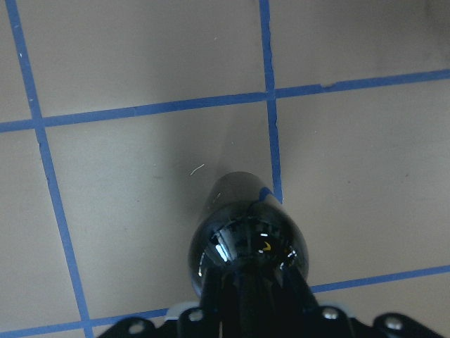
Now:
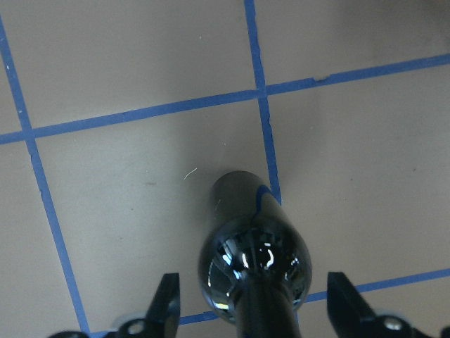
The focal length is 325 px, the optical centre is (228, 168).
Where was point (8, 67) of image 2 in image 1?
[20, 54]
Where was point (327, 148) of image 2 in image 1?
[328, 151]
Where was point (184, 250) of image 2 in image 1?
[186, 242]
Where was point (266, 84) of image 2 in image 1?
[276, 87]
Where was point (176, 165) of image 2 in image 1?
[184, 160]
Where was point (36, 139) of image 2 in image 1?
[46, 128]
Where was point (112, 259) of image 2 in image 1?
[115, 249]
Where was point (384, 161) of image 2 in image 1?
[380, 166]
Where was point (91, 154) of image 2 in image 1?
[100, 146]
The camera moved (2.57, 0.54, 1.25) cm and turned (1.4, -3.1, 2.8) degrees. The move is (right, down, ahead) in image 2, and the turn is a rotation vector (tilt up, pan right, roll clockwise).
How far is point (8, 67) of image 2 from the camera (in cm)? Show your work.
Same point in image 1: (20, 54)
Lens distortion: small
Corrected for the turn = (20, 54) rotated by (-1.4, 3.1, -2.8) degrees = (41, 76)
Parallax in x = 41 - 8 = 33 px
Pixels from centre = 41 - 228 = -187 px
Depth = (focal length * move right - pixels from centre * move ahead) / parallax = (325 * 2.57 - (-187) * 1.25) / 33 = (835.25 - (-233.75)) / 33 = 1069 / 33 = 32.4 cm
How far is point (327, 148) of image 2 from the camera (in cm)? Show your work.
Same point in image 1: (328, 151)
Lens distortion: small
Corrected for the turn = (328, 151) rotated by (-1.4, 3.1, -2.8) degrees = (347, 153)
Parallax in x = 347 - 327 = 20 px
Pixels from centre = 347 - 228 = 119 px
Depth = (focal length * move right - pixels from centre * move ahead) / parallax = (325 * 2.57 - 119 * 1.25) / 20 = (835.25 - 148.75) / 20 = 686.5 / 20 = 34.3 cm
